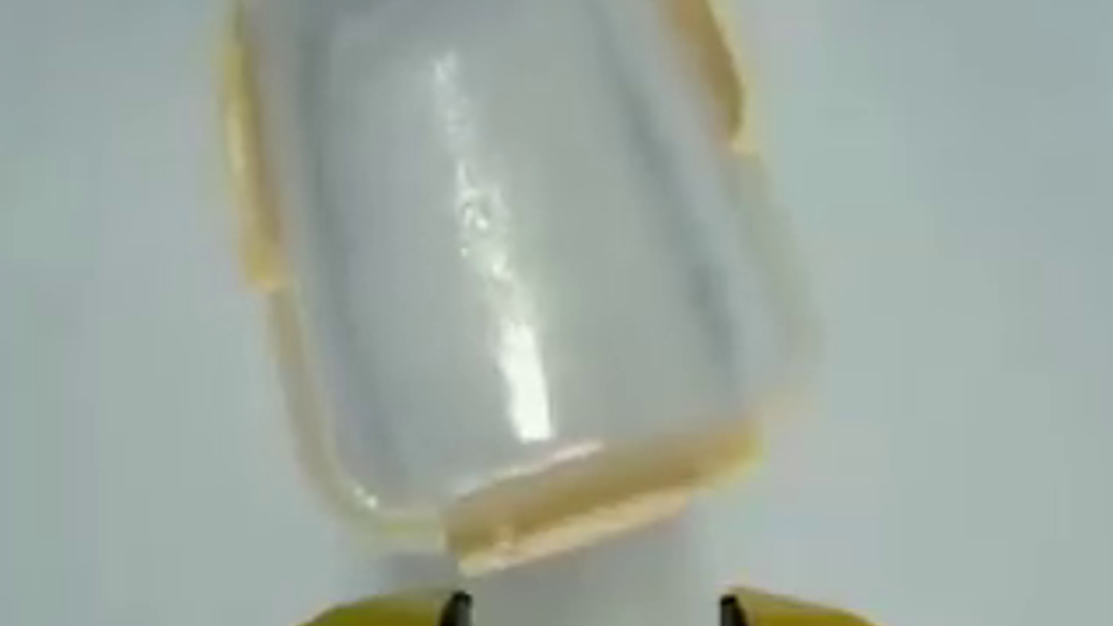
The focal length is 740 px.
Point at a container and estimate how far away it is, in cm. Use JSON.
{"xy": [519, 257], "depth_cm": 21.8}
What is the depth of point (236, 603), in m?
0.184
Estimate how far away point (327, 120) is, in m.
0.229
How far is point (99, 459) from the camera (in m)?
0.193
